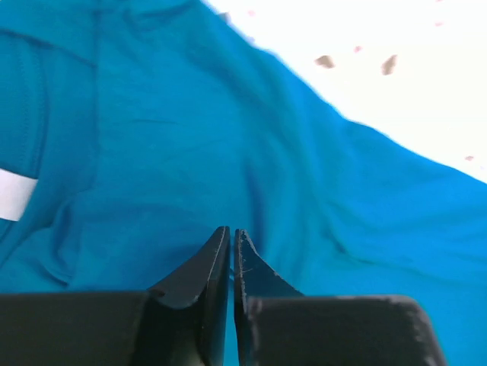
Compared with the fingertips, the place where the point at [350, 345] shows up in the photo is lower.
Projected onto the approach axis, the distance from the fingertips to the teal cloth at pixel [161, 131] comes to 6.7cm.
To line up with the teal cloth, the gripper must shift left.
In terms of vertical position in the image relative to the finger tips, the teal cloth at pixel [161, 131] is further up.
